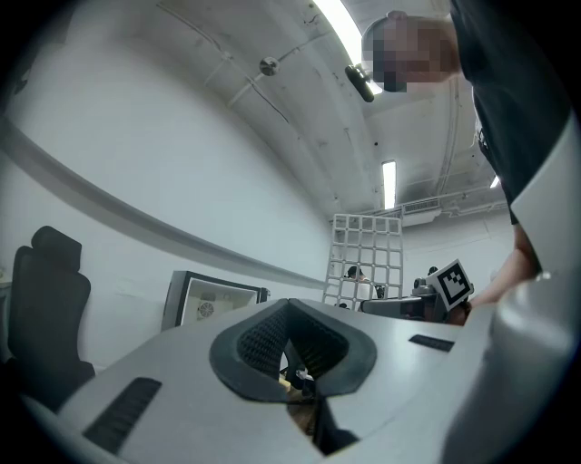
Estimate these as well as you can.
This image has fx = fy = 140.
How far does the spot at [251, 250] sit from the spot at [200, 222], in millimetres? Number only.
540
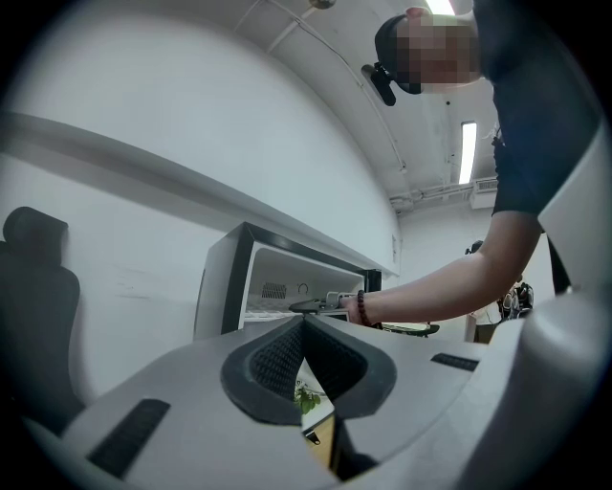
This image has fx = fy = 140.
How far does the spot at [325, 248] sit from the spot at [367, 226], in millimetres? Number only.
755
